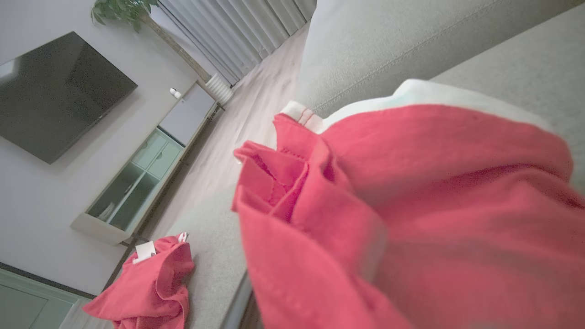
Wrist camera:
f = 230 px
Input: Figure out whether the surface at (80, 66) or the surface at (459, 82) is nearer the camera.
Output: the surface at (459, 82)
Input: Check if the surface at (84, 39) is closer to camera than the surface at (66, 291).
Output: no
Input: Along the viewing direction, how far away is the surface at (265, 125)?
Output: 5.4 ft
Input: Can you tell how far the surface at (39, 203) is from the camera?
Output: 5.2 ft
